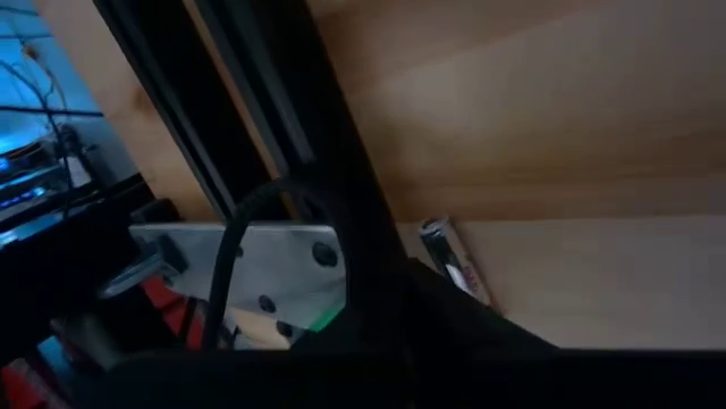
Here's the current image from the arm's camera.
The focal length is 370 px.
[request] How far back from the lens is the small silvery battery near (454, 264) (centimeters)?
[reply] ~11.5 cm
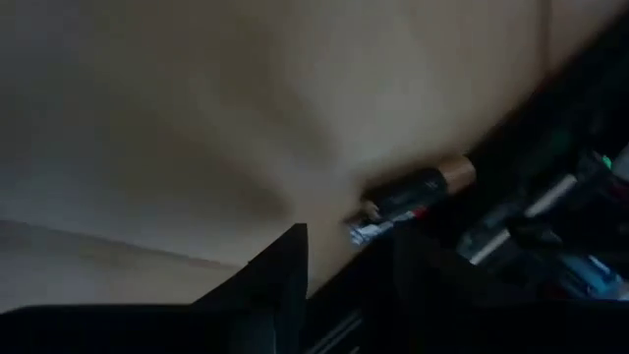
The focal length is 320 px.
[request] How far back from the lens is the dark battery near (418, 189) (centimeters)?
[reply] ~12.5 cm
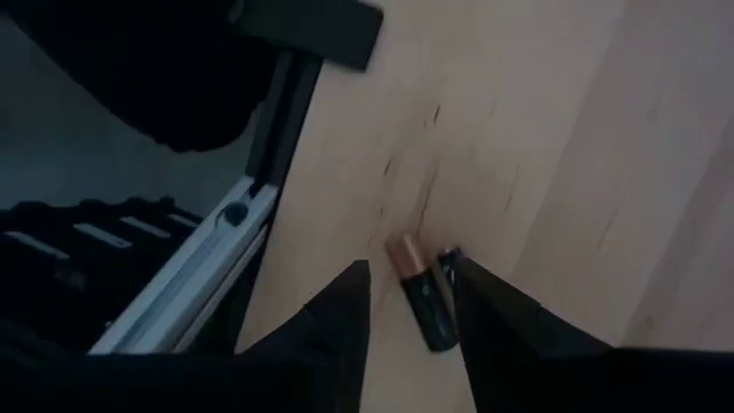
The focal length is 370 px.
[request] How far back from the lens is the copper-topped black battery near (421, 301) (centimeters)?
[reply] ~15.0 cm
